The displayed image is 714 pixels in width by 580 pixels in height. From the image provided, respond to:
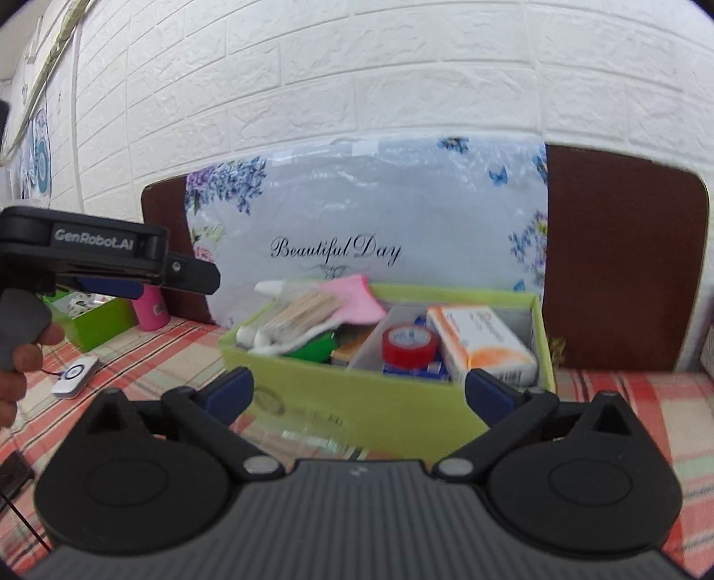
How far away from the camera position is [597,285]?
282 millimetres

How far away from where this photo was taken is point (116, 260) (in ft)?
0.315

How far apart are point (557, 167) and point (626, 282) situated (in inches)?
5.63

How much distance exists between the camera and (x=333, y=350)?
30.4cm

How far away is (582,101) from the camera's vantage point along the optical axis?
9.53 inches

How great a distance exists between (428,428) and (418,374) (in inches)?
1.84

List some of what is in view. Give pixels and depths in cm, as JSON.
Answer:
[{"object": "red tape roll", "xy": [409, 342], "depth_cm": 26.6}]

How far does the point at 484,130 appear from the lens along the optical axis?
0.980 feet

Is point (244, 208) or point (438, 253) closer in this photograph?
point (438, 253)

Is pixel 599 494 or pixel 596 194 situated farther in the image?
pixel 596 194

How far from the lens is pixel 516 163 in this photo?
0.915 feet

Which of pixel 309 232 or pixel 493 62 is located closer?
pixel 493 62

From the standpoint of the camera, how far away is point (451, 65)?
28.3cm

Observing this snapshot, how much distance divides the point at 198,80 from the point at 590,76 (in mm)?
529

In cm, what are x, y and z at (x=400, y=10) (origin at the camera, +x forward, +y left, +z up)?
(27.3, -4.9, 31.3)

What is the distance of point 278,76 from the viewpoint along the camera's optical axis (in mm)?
356

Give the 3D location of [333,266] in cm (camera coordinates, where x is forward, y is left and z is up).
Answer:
(39.7, 2.8, 2.7)

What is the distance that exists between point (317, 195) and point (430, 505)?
360 mm
